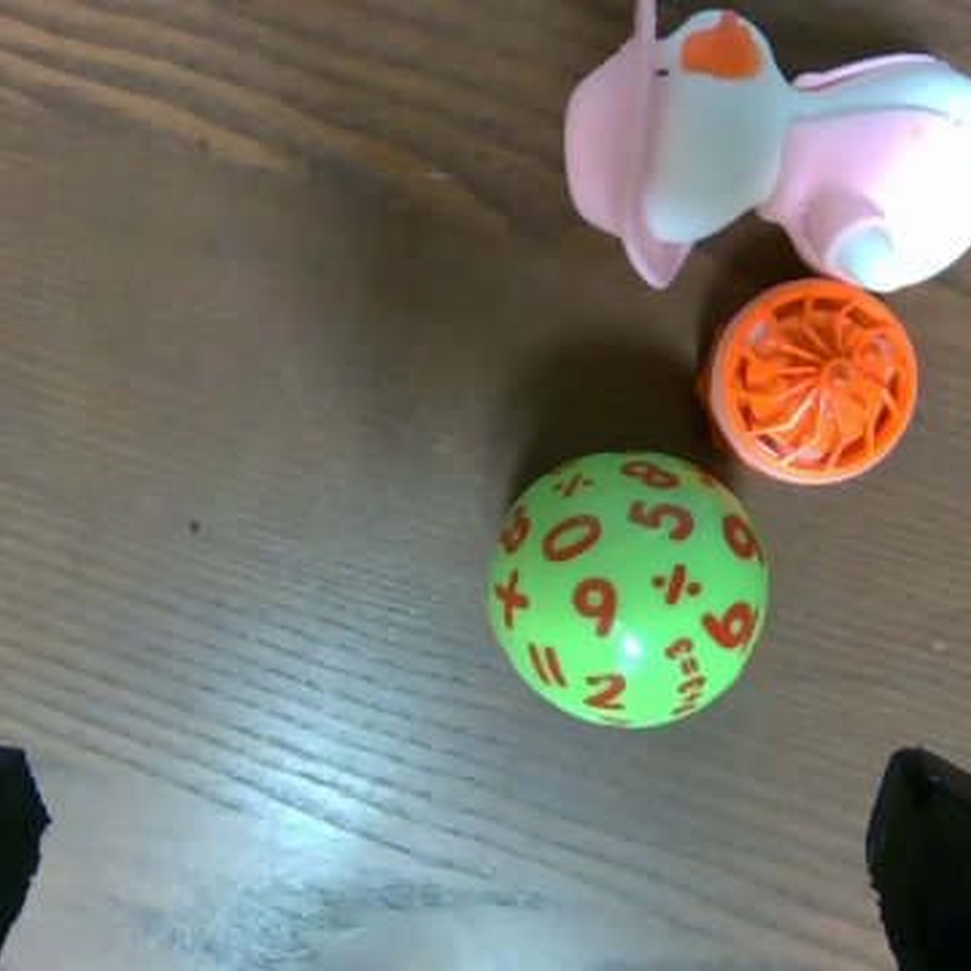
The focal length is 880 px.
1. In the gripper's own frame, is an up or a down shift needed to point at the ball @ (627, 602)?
In the gripper frame, the vertical direction toward the ball @ (627, 602) is down.
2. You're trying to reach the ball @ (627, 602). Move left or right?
With the gripper as reference, the ball @ (627, 602) sits to the right.
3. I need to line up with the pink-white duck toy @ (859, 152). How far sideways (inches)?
Centering the tool tip on the pink-white duck toy @ (859, 152) calls for a sideways translation of 3.7 inches right.
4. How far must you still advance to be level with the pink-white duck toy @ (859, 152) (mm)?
The remaining forward travel before the fingers are even with the pink-white duck toy @ (859, 152) is 139 millimetres.
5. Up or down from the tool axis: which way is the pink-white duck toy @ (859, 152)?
In the gripper's frame, the vertical direction toward the pink-white duck toy @ (859, 152) is up.
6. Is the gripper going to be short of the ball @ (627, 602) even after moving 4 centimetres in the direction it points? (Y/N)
Y
